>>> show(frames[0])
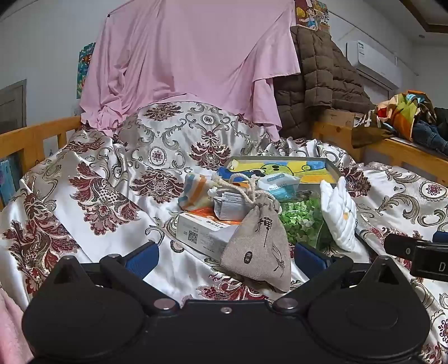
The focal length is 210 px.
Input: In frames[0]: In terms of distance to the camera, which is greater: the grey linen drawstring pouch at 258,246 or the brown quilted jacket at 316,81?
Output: the brown quilted jacket
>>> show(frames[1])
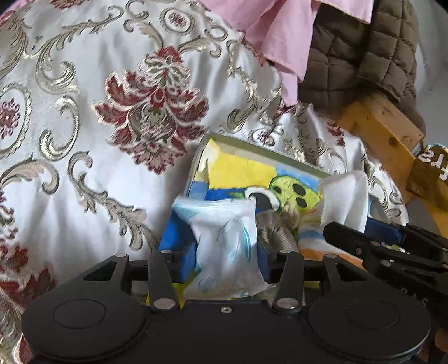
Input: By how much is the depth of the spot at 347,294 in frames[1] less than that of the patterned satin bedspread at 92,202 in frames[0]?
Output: 0.230m
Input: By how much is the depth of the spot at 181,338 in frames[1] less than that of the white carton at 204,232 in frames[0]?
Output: 0.259m
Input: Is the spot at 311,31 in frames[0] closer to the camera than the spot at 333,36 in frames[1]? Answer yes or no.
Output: no
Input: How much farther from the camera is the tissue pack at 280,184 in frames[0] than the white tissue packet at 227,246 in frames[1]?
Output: 0.234m
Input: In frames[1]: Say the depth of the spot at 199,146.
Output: about 0.266m
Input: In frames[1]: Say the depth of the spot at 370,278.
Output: about 0.066m
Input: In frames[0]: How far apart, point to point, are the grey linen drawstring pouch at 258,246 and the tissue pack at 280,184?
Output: about 0.158m
